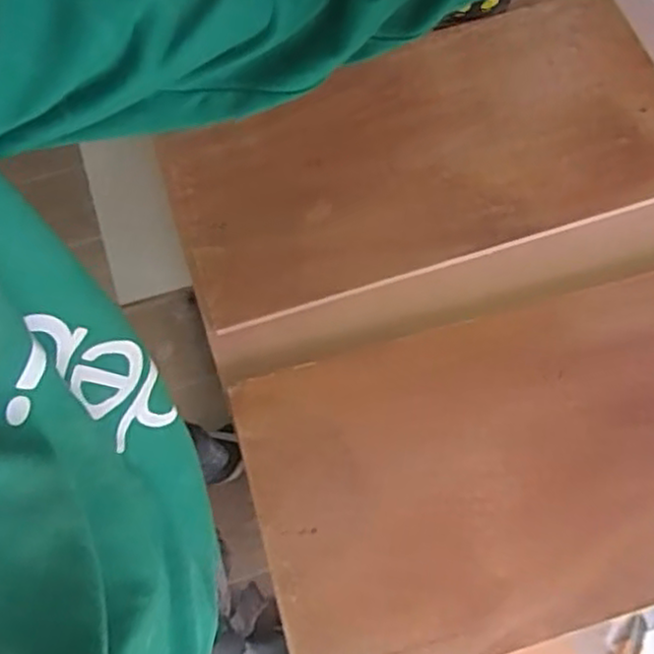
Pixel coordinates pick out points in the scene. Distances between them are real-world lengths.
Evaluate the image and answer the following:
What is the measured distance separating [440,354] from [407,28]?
14.54 inches

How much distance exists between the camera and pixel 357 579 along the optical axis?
1.938ft

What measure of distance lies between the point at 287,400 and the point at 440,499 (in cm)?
15.2

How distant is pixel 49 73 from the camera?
24.5cm

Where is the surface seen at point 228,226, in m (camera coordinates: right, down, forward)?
(-0.093, -0.095, 0.655)

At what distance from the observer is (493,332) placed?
647 millimetres

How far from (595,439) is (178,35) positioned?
502 mm

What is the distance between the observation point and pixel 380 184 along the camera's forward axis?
68.3 cm

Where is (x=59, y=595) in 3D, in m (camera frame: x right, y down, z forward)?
(-0.111, 0.109, 0.305)

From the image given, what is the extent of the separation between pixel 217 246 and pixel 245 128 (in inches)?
5.21

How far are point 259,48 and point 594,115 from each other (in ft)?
1.692

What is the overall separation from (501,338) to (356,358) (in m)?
0.131

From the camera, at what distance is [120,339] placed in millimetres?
378

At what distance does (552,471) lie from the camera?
616mm

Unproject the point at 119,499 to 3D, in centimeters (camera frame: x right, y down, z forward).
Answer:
(-10.8, 8.9, 38.1)

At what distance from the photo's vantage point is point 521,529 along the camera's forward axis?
0.602 metres

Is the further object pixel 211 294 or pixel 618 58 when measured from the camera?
pixel 618 58

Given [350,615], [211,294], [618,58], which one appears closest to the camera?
[350,615]

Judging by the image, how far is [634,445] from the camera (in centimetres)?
62.2

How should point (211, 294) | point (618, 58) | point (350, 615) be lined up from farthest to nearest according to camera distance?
point (618, 58)
point (211, 294)
point (350, 615)

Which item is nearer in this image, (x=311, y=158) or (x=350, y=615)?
(x=350, y=615)

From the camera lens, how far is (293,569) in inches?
23.17

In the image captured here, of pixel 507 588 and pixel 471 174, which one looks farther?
pixel 471 174
